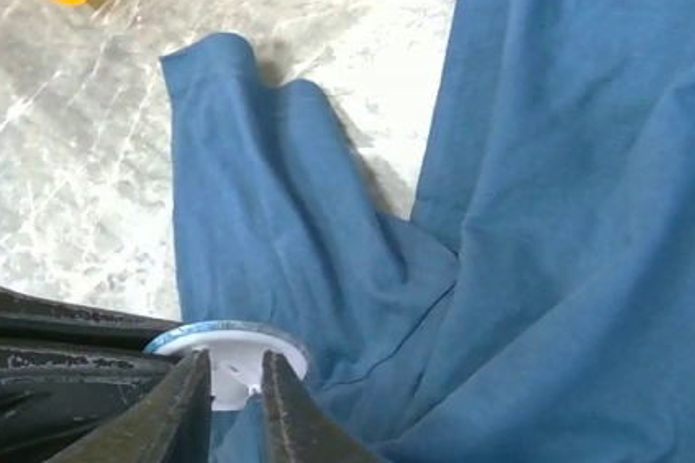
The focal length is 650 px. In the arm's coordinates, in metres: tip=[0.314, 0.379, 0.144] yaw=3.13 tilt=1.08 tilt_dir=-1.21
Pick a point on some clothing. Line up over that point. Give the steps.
Clothing: pixel (559, 317)
Going straight down, the gripper lands at: (246, 368)
Error right in the picture ≈ 0.054 m
Error up in the picture ≈ 0.014 m
Picture right, in the arm's axes = (cos(yaw), sin(yaw)) = (cos(3.13), sin(3.13)) = (-1.000, 0.012)
Picture up, in the arm's axes = (-sin(yaw), cos(yaw)) = (-0.012, -1.000)
Move = error right × picture right + error up × picture up = 0.054 × (-1.000, 0.012) + 0.014 × (-0.012, -1.000) = (-0.054, -0.013) m
New position = tip + move = (0.314, 0.379) + (-0.054, -0.013) = (0.260, 0.366) m
Distance to move = √((-0.054)² + (-0.013)²) = 0.056 m
Already lined up (within 0.02 m)? 0.056 ≥ 0.02, so no
